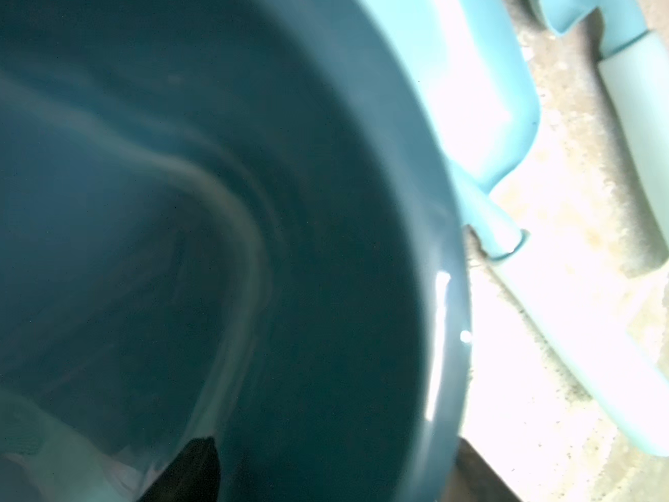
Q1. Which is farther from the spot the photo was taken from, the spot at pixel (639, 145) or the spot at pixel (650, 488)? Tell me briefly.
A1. Probably the spot at pixel (650, 488).

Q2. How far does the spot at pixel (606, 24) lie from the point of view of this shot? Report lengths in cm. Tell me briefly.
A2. Roughly 12.6 cm.

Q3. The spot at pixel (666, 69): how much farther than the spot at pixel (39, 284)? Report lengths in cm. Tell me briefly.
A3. The spot at pixel (666, 69) is farther by 4.8 cm.

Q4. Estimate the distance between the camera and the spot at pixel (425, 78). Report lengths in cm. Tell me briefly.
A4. Approximately 11.2 cm.

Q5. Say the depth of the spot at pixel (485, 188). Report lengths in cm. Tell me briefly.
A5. The depth is 12.4 cm.

